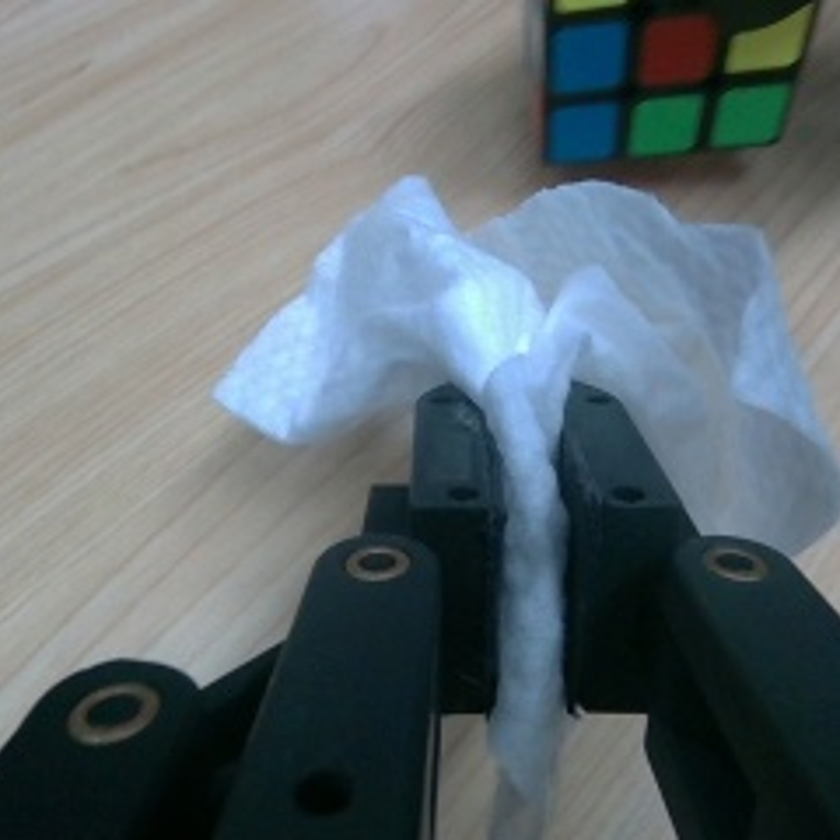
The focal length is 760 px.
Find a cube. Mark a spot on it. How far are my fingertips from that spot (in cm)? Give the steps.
Where the fingertips would meet: pixel (510, 464), depth: about 11.2 cm
Cube: pixel (673, 71), depth: about 15.8 cm
Ahead = object depth - fingertip depth = 15.8 - 11.2 = 4.6 cm
Right of the fingertips: about 3.9 cm
Down from the fingertips: about -7.9 cm
Straight-line distance = sqrt(ahead^2 + right^2 + down^2) = sqrt(4.6^2 + 3.9^2 + (-7.9)^2) = 9.9 cm
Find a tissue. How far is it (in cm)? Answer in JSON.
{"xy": [540, 351], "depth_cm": 9.1}
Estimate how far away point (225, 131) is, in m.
0.22
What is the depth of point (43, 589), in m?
0.14
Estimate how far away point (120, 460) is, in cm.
15.4
